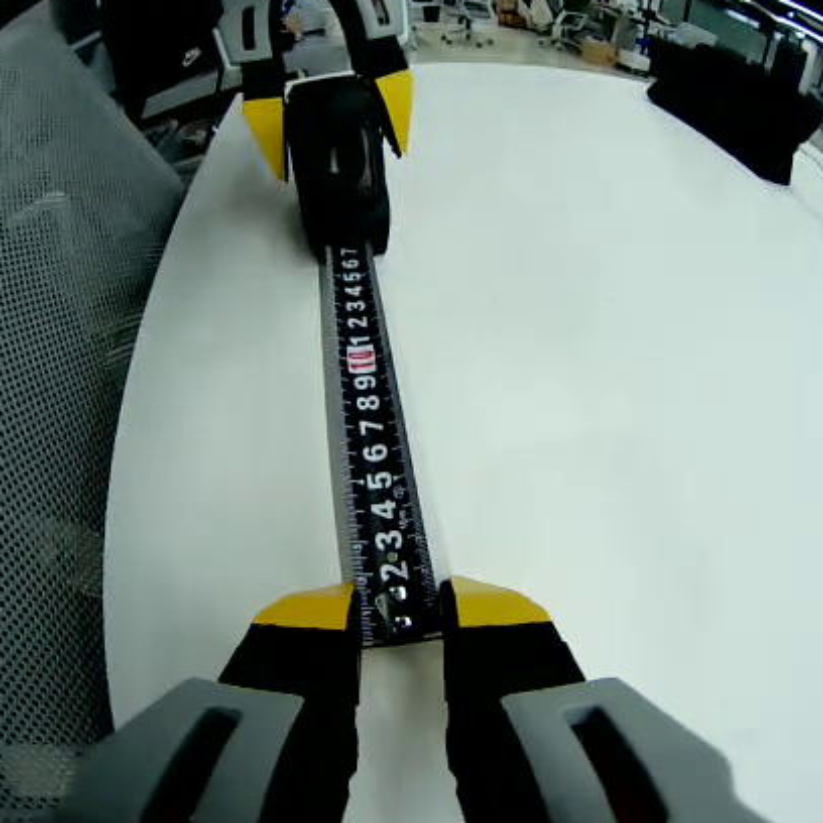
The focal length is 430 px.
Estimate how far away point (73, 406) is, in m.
0.17
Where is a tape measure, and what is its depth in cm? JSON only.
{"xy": [394, 573], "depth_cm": 12.1}
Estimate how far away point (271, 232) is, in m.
0.24
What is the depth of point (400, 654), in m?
0.11
